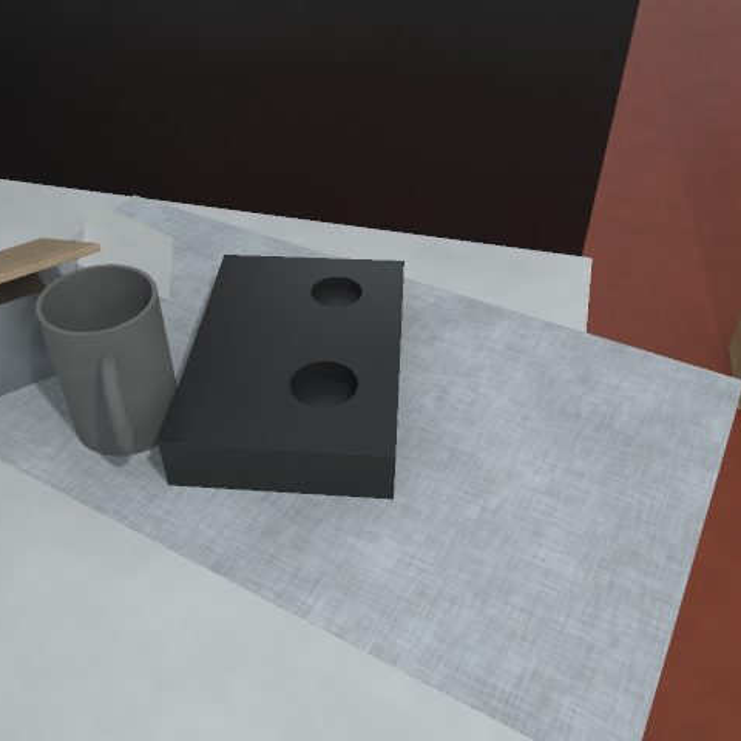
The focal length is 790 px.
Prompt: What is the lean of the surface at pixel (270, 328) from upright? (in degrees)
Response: Roughly 90°.

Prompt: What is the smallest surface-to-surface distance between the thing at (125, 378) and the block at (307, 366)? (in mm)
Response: Roughly 6 millimeters.

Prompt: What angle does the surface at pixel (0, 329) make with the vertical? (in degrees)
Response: Roughly 0°.

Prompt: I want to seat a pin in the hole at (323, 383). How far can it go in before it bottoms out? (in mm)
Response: Roughly 17 millimeters.

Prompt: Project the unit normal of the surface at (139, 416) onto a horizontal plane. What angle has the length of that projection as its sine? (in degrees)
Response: Roughly 90°.

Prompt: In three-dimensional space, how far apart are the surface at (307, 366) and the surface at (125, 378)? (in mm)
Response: Roughly 122 millimeters.

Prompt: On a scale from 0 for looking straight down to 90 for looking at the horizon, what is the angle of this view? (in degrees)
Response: Roughly 48°.

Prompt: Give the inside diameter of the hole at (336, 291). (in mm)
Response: Roughly 39 millimeters.

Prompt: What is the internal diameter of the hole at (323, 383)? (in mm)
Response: Roughly 46 millimeters.

